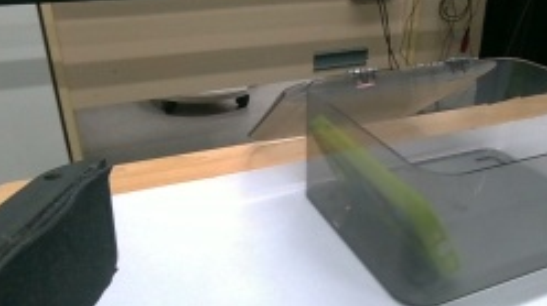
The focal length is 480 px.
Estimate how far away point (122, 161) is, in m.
1.796
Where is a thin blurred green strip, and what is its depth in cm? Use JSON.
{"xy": [404, 201], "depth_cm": 27.4}
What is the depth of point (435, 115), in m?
0.467
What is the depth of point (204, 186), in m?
0.429
